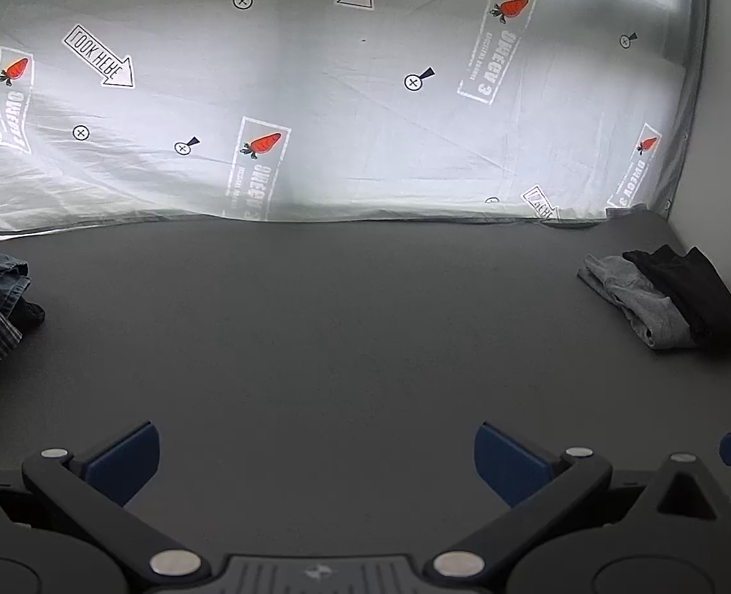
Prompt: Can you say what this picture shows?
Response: An open gripper with blue finger pads faces a dark grey surface with clothes at either side and a pale printed sheet behind it.

Prompt: Looking at this photo, what's the depth of the point at 192,117?
Response: 714mm

Prompt: what's the real distance the dark grey table at 318,332 to the white printed sheet at 292,56
Response: 437mm

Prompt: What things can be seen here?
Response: Gripper, dark surface, printed sheet, folded clothes

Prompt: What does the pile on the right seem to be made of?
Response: Fabric

Prompt: Tell me how far into the scene the dark grey table at 318,332 sits, measured from the camera.
Response: 607mm

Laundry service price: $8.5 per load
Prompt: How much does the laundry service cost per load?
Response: It costs $8.5 per load.

